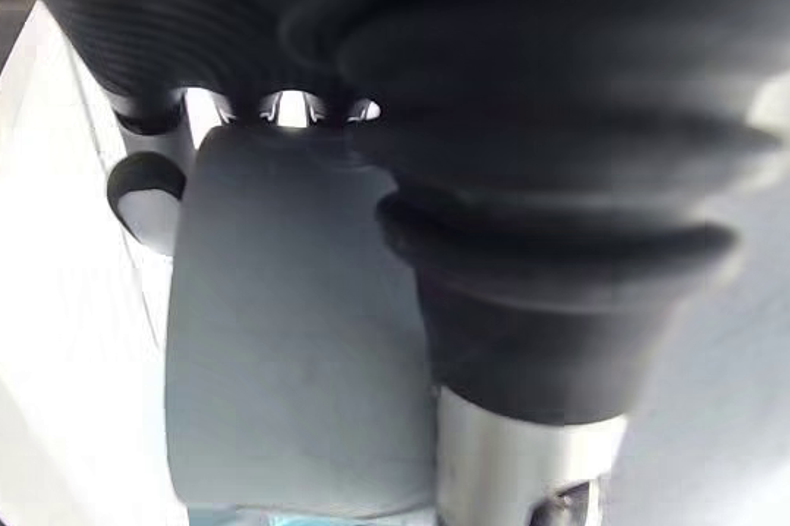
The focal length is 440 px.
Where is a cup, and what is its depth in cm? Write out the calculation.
Pixel: (302, 318)
Opposite edges: (297, 513), (307, 128)
Size in the image = sqrt((307 - 297)^2 + (513 - 128)^2) = 385 px
True size ≈ 7.8 cm
Depth = focal length * true size / size in the image = 440 * 7.8 / 385 = 8.9 cm
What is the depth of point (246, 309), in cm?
8.2
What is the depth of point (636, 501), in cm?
9.7
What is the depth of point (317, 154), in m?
0.091
